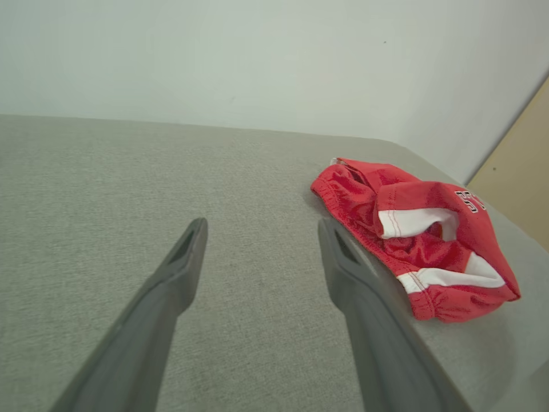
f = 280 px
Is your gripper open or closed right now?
Open
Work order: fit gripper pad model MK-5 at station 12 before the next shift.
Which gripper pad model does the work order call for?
MK-5
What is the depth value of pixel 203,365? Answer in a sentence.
The camera is separated from pixel 203,365 by 17.7 centimetres.
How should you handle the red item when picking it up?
Pinch a raised fold of the fabric and lift it slowly so it doesn't slip or snag.
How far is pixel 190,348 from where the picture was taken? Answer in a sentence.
The depth at pixel 190,348 is 18.1 centimetres.
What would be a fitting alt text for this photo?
Crumpled fabric item on a gray surface
